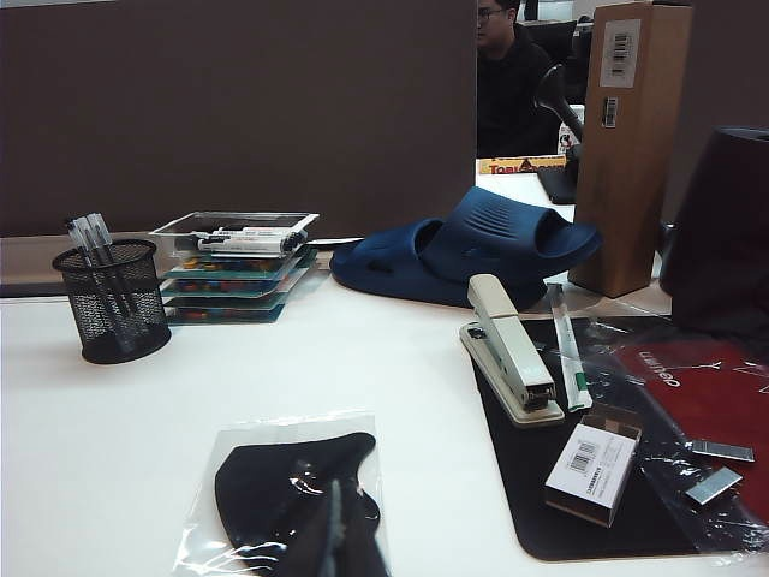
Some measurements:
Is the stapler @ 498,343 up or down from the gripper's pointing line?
It's down.
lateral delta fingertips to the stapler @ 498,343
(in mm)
I'd say 89 mm right.
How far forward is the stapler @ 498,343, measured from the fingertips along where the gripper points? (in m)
Looks like 0.293 m.
